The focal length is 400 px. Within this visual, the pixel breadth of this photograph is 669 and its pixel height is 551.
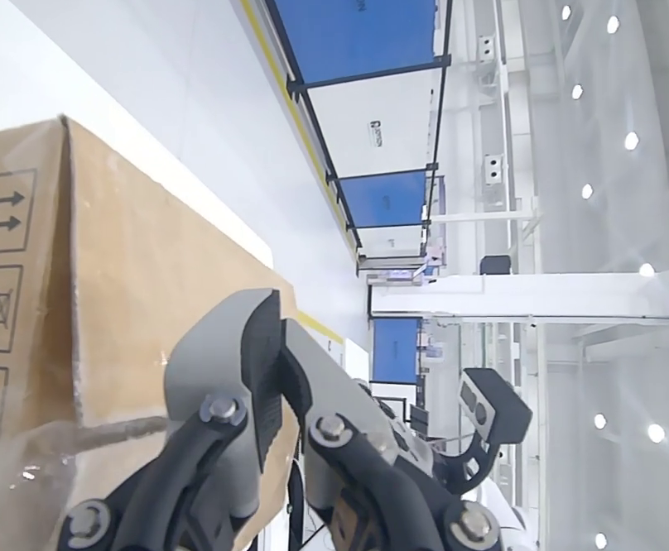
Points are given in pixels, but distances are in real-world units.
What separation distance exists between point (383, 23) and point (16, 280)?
9.466 feet

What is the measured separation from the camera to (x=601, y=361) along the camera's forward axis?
6.127 meters

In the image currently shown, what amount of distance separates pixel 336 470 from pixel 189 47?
1.983 meters

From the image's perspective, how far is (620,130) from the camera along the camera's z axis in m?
5.604

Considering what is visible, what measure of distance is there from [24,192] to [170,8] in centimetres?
181.3

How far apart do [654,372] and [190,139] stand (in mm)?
6118

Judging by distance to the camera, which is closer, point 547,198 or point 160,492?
point 160,492

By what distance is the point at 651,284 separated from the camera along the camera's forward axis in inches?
194.67

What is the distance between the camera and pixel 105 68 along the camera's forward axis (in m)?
1.181

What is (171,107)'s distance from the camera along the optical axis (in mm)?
1540

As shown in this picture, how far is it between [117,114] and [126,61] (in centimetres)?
115.6

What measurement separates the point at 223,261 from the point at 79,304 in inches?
5.08

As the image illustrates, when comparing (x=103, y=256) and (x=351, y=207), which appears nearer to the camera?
(x=103, y=256)

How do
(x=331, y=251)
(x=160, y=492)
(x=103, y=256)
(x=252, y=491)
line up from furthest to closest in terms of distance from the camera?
(x=331, y=251) → (x=103, y=256) → (x=252, y=491) → (x=160, y=492)

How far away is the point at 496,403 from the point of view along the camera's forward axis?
0.320 metres

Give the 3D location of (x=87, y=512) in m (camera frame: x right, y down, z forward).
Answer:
(-0.045, 0.044, 0.062)

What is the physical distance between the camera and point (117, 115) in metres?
0.377

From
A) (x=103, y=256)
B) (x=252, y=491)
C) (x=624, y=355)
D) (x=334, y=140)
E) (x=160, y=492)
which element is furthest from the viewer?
(x=624, y=355)

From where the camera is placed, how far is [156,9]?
1.454 m

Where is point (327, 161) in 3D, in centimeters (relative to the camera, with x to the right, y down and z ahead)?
(-7.5, -108.8, 398.1)

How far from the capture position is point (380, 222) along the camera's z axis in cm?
521.9

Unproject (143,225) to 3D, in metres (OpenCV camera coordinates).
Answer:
(-0.087, -0.024, 0.175)
